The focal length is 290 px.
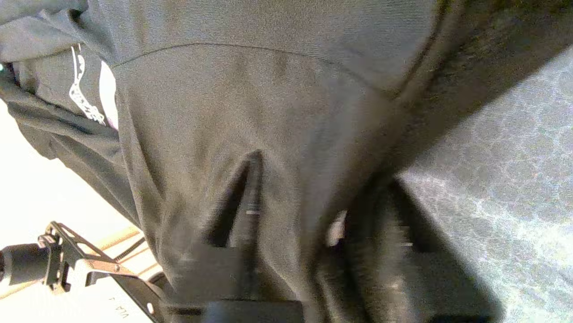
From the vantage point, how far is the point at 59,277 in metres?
0.535

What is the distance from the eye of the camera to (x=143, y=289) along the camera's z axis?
1.738ft

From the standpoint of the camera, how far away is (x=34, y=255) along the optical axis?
534 millimetres

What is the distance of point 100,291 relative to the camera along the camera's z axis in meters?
0.509

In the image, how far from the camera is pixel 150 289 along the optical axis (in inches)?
21.00

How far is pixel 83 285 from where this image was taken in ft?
1.689

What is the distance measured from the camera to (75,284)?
52.0 cm

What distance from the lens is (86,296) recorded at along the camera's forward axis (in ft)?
1.644

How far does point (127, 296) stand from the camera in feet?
1.658
